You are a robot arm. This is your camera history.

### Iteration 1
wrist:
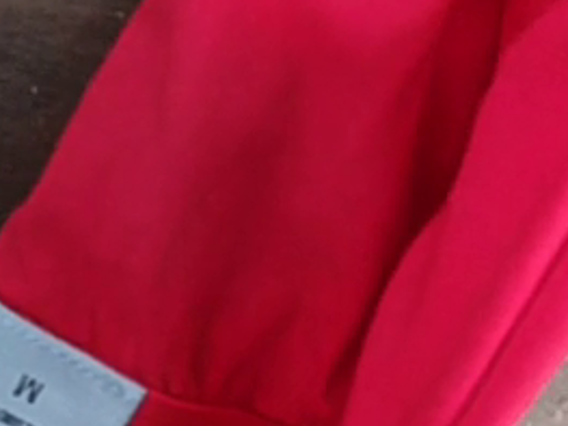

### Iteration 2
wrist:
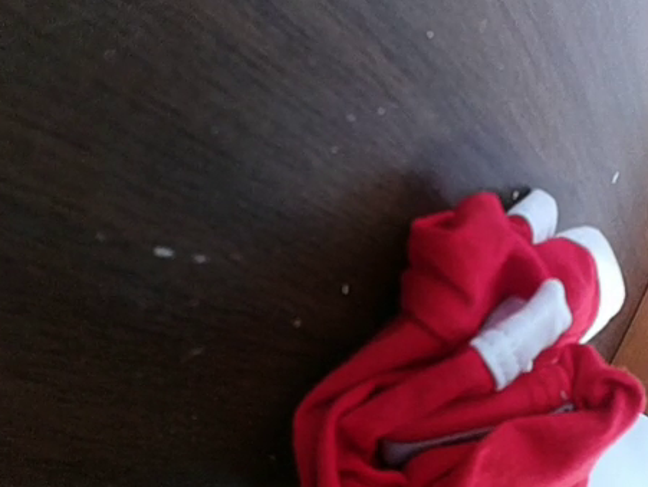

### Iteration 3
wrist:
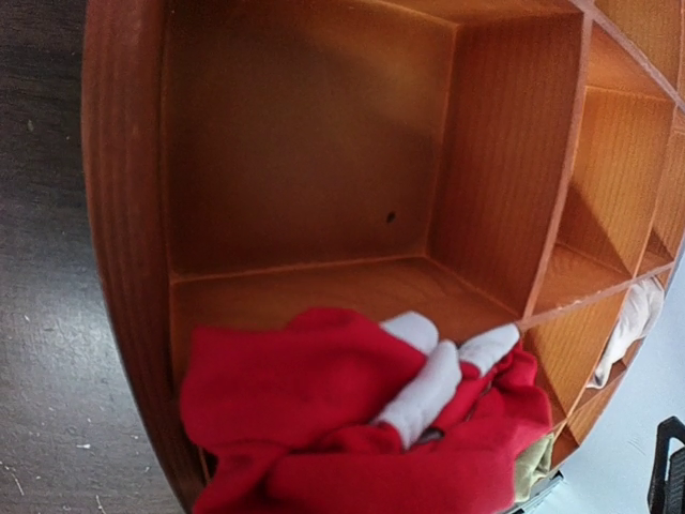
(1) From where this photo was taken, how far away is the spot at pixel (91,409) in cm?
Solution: It's about 9 centimetres away.
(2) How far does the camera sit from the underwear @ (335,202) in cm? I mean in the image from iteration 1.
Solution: The camera is 13 centimetres from the underwear @ (335,202).
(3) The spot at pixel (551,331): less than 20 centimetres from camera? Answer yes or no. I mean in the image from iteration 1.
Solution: yes
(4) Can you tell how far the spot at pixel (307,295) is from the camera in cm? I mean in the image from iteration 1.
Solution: It's 13 centimetres away.
